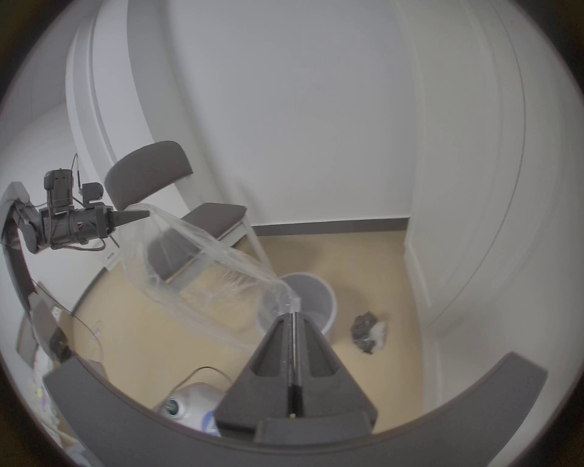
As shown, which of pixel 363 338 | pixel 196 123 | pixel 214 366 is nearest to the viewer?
pixel 363 338

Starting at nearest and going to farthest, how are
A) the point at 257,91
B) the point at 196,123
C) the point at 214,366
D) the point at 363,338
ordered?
the point at 363,338 → the point at 214,366 → the point at 257,91 → the point at 196,123

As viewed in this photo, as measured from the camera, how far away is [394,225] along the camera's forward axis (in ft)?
2.653

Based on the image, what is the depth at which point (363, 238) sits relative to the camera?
33.97 inches

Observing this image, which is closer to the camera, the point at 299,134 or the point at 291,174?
the point at 299,134

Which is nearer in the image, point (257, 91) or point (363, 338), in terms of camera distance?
point (363, 338)

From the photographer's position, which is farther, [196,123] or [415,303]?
[196,123]

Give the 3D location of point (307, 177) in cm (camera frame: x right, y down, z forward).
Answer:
(7.6, -29.3, 77.9)

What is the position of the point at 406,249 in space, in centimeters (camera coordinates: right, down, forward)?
(49.9, 6.9, 59.5)

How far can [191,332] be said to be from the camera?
62.6 cm

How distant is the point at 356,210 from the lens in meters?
0.830

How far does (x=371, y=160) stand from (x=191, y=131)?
1004 mm

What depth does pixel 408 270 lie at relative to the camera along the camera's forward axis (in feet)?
1.933

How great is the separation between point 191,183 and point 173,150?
0.177 m

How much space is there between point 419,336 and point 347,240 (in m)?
0.599

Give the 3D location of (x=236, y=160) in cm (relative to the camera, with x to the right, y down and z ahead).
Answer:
(-32.1, -41.5, 81.0)

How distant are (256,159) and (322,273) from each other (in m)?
0.685

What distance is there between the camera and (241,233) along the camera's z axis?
0.538 meters

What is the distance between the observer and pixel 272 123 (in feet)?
2.108

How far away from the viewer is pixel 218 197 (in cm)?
97.4

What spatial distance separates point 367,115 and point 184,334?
133.8 cm

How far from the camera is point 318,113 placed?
1.875 ft

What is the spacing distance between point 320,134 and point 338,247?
59.2 cm
